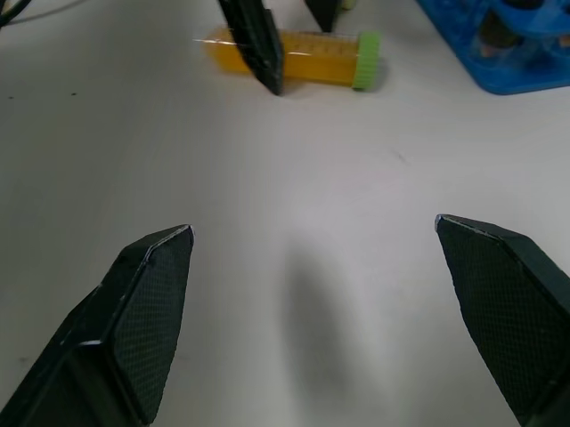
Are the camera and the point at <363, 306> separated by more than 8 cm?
Yes
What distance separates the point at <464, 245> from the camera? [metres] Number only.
0.085
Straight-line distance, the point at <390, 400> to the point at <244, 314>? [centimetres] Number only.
6.5
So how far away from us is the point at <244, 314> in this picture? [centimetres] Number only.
14.8
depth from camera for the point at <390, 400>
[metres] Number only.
0.131
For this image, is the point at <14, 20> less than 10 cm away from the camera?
No
